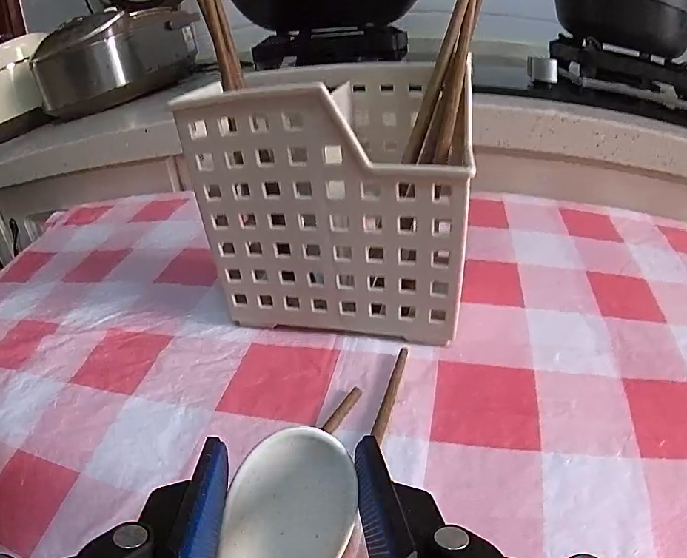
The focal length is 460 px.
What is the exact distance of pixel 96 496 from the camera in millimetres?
183

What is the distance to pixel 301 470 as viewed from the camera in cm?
12.1

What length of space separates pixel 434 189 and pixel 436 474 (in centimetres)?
13.2

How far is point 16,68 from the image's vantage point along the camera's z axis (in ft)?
2.364

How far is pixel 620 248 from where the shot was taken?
0.354 metres

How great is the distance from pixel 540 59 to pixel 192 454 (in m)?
0.516

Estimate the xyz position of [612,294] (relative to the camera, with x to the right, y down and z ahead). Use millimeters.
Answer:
(200, 5, 297)

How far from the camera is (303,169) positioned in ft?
0.719

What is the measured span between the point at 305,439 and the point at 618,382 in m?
0.201

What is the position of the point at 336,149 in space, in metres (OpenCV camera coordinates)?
(-0.002, -0.061, 0.210)

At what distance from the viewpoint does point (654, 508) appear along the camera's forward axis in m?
0.158

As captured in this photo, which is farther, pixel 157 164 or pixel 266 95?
pixel 157 164

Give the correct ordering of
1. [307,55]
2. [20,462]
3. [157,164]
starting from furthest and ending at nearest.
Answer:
[307,55] > [157,164] > [20,462]

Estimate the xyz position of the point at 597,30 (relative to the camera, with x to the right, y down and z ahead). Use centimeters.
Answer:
(37.0, -36.5, 51.1)

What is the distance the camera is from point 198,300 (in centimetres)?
32.5

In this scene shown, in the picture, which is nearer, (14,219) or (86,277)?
(86,277)

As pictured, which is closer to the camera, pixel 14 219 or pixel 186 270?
pixel 186 270

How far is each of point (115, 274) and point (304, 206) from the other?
0.756 ft

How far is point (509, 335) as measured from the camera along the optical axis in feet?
0.878

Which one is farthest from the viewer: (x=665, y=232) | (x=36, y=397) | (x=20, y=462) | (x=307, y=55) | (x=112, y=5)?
(x=112, y=5)

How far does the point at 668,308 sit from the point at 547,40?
792mm

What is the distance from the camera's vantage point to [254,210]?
24.0 cm
